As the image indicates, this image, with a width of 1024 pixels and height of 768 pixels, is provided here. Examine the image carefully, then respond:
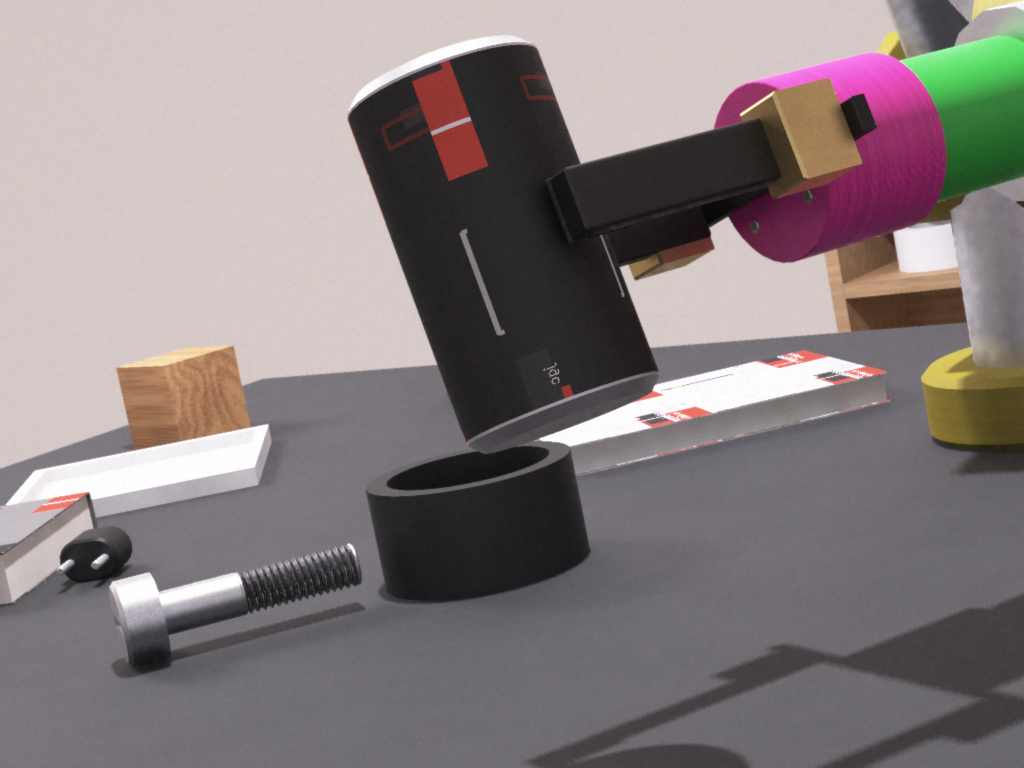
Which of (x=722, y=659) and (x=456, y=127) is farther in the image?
(x=722, y=659)

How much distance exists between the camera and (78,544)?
1190 mm

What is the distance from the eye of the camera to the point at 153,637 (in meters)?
0.980

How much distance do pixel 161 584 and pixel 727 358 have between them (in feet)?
1.624

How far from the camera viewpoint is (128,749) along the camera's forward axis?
86.8cm

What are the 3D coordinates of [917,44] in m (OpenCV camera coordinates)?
(0.189, -0.158, 1.063)

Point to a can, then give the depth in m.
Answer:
(498,244), 0.707 m

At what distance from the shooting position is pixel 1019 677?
2.456ft

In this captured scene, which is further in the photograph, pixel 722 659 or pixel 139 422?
pixel 139 422

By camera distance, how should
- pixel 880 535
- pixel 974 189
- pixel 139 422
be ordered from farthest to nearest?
pixel 139 422
pixel 880 535
pixel 974 189

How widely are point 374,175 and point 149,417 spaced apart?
89.3 centimetres

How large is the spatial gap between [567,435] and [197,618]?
31.4 cm

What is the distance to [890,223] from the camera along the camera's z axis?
0.800 m

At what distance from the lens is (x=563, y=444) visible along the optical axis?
1052 mm

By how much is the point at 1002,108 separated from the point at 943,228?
71.06 inches

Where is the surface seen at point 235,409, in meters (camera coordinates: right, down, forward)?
(-0.194, 0.018, 1.605)

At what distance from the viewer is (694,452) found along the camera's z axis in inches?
48.11

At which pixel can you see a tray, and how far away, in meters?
(158, 473), 1.478 meters

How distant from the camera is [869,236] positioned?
80.3cm
